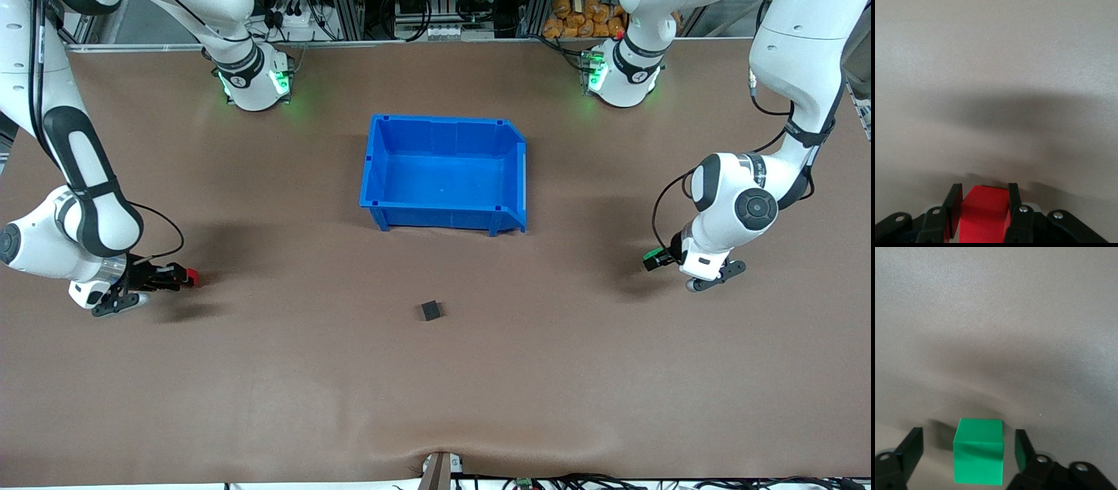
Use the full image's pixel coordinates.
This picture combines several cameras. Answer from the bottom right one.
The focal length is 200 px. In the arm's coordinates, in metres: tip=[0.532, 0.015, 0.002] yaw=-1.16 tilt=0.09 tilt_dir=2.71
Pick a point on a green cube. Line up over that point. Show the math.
Green cube: at (978, 460)
Going straight down, the gripper lands at: (969, 444)
Offset right in the picture ≈ 0.011 m
Offset up in the picture ≈ 0.008 m (measured in the arm's xy plane; from this camera angle, the point appears below the landing spot)
Picture right, in the arm's axes = (cos(yaw), sin(yaw)) = (cos(-1.16), sin(-1.16)) = (0.399, -0.917)
Picture up, in the arm's axes = (-sin(yaw), cos(yaw)) = (0.917, 0.399)
Move = offset right * picture right + offset up * picture up = 0.011 * (0.399, -0.917) + 0.008 * (0.917, 0.399) = (0.012, -0.007) m
Goal = tip + move = (0.532, 0.015) + (0.012, -0.007) = (0.544, 0.008) m
Distance to move = sqrt(0.012^2 + (-0.007)^2) = 0.014 m
Lined up before moving (within 0.02 m)? 0.014 < 0.02, so yes
